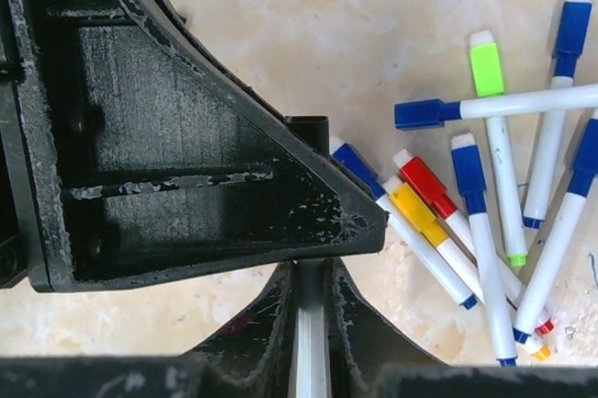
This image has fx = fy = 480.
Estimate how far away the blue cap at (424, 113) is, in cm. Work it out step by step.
Physical size ~ 3.2 cm
Opposite edges: (394, 117), (459, 110)
Apparent size = sqrt((459 - 394)**2 + (117 - 110)**2) = 65 px
Distance from the camera = focal length * physical size / apparent size = 480 * 3.2 / 65 = 23.6 cm
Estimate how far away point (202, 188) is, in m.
0.113
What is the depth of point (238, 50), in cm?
28.1
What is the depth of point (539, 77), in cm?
22.8
